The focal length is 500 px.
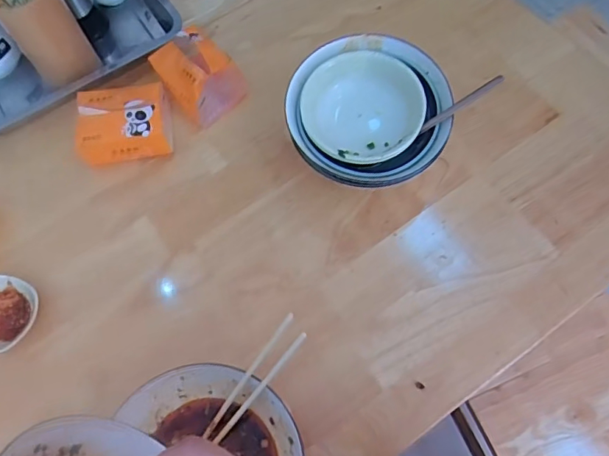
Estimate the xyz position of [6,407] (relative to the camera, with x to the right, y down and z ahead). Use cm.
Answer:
(-34.6, 20.9, 58.1)

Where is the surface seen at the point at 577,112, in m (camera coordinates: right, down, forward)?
(0.378, -0.160, 0.692)

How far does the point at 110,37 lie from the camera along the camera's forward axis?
34.61 inches

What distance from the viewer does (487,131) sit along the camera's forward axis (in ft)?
2.266

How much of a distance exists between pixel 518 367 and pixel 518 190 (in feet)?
1.258

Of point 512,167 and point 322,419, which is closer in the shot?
point 322,419

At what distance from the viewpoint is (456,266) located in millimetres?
622

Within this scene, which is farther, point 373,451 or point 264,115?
point 264,115

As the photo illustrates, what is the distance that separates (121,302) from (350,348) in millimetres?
293

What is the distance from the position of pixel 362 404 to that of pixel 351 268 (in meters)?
0.161

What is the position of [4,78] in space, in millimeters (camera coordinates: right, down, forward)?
(-486, -243, 810)

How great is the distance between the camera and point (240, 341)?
1.959ft

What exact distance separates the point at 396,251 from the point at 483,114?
0.783 feet

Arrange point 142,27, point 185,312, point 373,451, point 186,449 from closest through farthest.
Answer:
1. point 186,449
2. point 373,451
3. point 185,312
4. point 142,27

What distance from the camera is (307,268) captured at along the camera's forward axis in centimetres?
63.6

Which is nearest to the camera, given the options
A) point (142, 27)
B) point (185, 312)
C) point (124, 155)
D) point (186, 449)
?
point (186, 449)

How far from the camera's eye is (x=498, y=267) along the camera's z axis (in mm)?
618

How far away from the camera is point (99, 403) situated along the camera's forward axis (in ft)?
1.933

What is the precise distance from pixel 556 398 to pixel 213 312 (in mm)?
598

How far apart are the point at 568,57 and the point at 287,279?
527mm

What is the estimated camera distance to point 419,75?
62.3cm

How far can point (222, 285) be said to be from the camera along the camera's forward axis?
0.628 meters

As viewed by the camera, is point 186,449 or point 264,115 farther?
point 264,115
